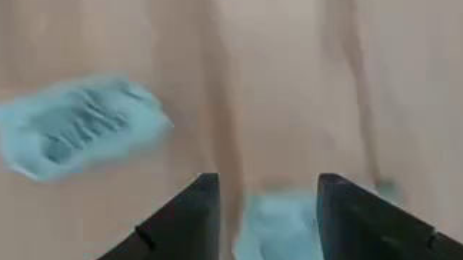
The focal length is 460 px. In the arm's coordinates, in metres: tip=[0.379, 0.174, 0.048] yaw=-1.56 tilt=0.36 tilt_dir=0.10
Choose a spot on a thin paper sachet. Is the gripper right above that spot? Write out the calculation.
Thin paper sachet: pixel (280, 239)
Spot straight below the gripper: (258, 166)
Error right in the picture ≈ 0.007 m
Error up in the picture ≈ -0.025 m
Picture right, in the arm's axes = (cos(yaw), sin(yaw)) = (cos(-1.56), sin(-1.56)) = (0.011, -1.000)
Picture up, in the arm's axes = (-sin(yaw), cos(yaw)) = (1.000, 0.011)
Move = error right × picture right + error up × picture up = 0.007 × (0.011, -1.000) + (-0.025) × (1.000, 0.011) = (-0.025, -0.007) m
New position = tip + move = (0.379, 0.174) + (-0.025, -0.007) = (0.354, 0.167) m
Distance to move = √((-0.025)² + (-0.007)²) = 0.026 m
Lined up (within 0.02 m)? 0.026 ≥ 0.02, so no
